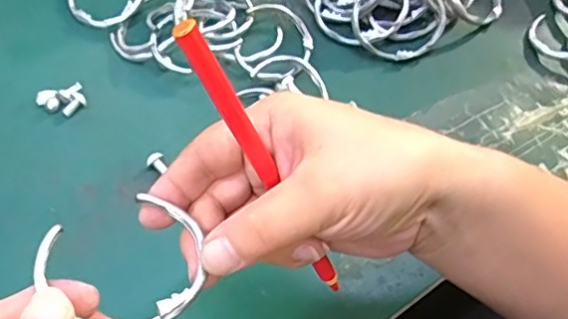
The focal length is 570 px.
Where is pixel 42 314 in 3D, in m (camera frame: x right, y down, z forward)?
(-0.083, 0.053, 0.187)

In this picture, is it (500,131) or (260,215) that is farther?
(500,131)

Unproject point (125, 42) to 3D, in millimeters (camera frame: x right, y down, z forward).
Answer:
(-119, -87, 422)

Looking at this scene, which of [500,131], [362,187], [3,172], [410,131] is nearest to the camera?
[362,187]

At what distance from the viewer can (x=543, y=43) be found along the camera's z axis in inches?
17.69

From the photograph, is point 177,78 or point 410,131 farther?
point 177,78

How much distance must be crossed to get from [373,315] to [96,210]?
0.598 feet

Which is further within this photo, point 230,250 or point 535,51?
point 535,51

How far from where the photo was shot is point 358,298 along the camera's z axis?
33.7 cm

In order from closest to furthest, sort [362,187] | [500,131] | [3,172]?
[362,187] < [3,172] < [500,131]

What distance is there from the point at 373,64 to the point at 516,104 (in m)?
0.10

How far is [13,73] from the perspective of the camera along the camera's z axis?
40.3 cm

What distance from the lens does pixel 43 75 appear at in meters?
0.40

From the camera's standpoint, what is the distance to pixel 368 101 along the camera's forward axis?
1.346ft

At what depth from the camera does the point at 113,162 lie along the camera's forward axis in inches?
14.51

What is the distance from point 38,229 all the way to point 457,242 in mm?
249

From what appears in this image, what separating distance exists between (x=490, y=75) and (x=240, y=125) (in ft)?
0.92

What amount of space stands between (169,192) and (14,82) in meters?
0.23

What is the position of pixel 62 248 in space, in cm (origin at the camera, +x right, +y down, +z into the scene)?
(-13.6, 5.5, 33.7)

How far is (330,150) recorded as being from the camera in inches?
8.71

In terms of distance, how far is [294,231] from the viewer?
0.702 feet

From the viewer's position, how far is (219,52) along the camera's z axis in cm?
41.3
